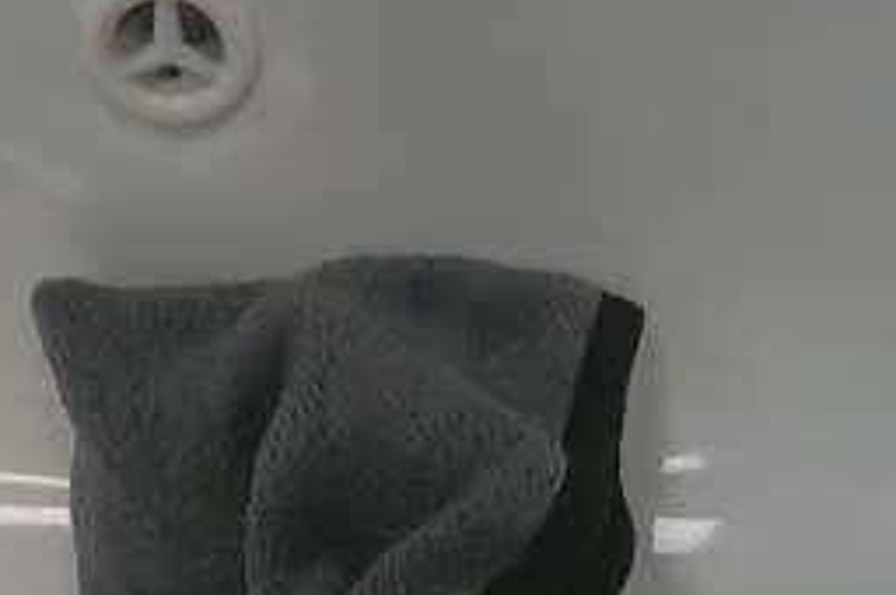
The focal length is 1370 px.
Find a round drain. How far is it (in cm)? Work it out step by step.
Position in the image: (173, 54)
Edges: (85, 47), (257, 47)
Apparent size = 257 − 85 = 172 px
Actual size ≈ 2.7 cm
Depth = focal length × actual size ÷ apparent size = 1370 × 2.7 ÷ 172 = 21.5 cm
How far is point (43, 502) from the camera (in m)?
0.259
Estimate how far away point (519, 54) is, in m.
0.206
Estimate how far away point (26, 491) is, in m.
0.259
